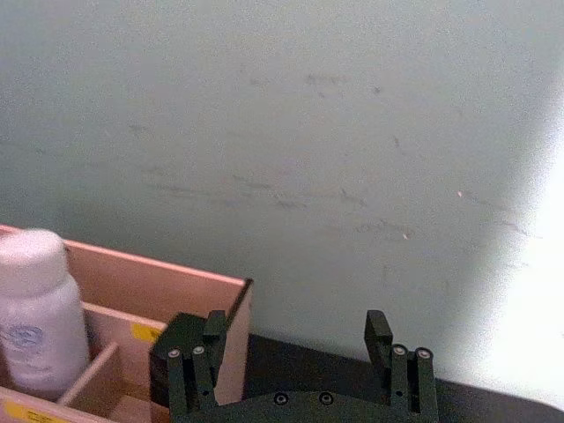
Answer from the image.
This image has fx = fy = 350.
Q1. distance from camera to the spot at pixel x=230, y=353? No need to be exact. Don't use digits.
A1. Two hundred thirty-six millimetres

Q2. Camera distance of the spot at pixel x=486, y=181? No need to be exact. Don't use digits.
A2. Three hundred six millimetres

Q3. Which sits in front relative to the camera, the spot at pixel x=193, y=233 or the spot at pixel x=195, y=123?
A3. The spot at pixel x=195, y=123

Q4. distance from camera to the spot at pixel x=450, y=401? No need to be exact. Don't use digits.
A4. Three hundred fifty-two millimetres

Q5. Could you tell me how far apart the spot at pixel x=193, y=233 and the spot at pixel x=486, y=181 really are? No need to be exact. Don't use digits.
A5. Two hundred ninety-four millimetres

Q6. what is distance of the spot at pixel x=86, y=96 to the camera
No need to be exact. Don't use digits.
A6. Three hundred forty-four millimetres

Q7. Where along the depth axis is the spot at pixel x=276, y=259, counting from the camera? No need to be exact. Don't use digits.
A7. Three hundred seventy-eight millimetres

